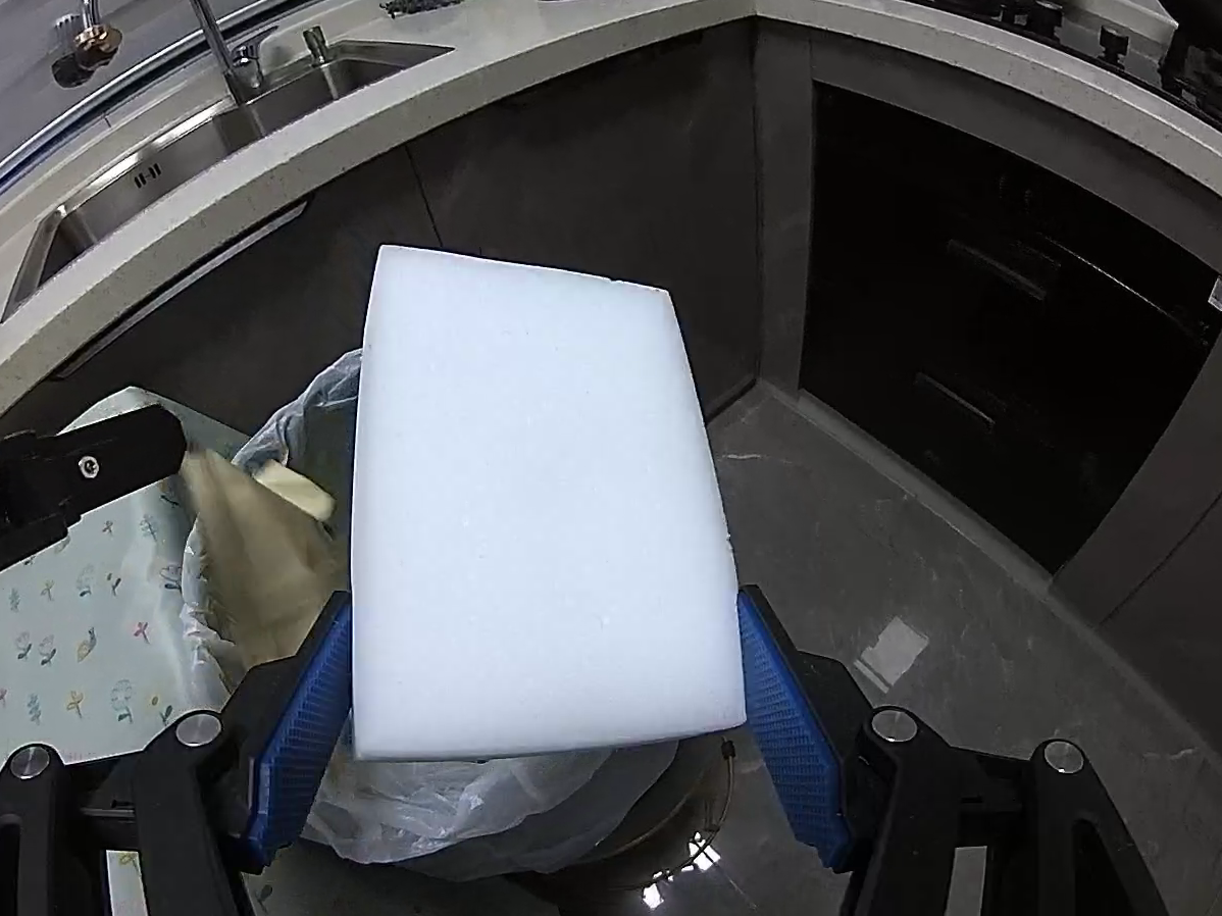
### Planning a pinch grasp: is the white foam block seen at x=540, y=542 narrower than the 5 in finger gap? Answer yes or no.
Yes

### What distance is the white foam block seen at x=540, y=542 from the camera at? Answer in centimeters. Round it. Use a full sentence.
The camera is separated from the white foam block seen at x=540, y=542 by 11 cm.

